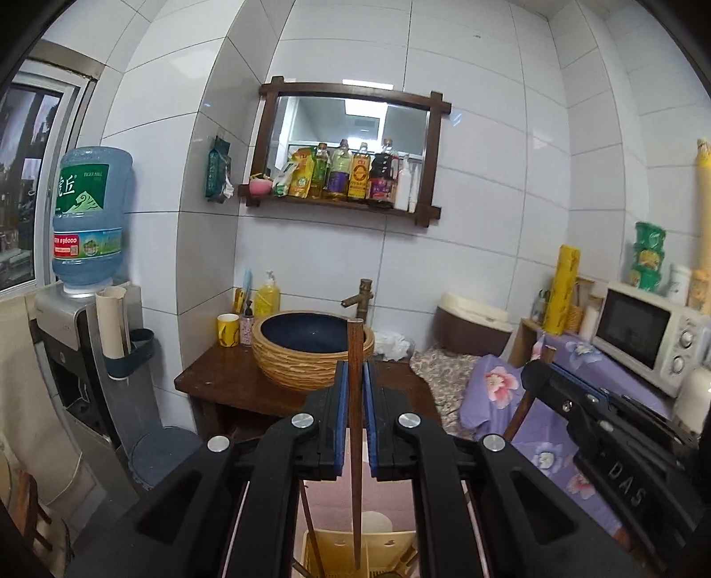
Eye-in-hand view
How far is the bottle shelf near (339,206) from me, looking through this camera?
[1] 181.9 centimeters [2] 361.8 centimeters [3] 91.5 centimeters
3
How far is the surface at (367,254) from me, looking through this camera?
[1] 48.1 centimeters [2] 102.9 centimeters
2
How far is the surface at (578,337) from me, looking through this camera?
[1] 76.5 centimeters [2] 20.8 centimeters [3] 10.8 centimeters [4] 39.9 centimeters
1
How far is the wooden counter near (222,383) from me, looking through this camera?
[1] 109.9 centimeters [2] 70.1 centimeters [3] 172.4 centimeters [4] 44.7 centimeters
2
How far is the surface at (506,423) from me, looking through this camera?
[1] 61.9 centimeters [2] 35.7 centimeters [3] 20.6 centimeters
1
